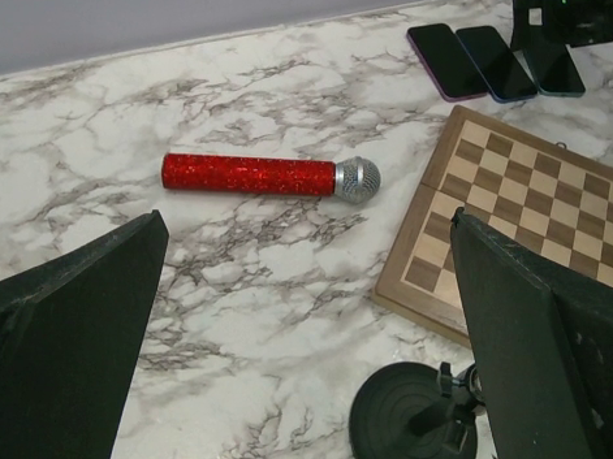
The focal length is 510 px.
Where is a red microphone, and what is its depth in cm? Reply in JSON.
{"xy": [267, 174], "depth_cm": 54.5}
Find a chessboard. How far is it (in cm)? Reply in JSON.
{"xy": [547, 222], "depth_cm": 56.3}
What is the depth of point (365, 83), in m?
0.693
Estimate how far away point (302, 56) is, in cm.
71.0
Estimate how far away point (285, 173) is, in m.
0.546
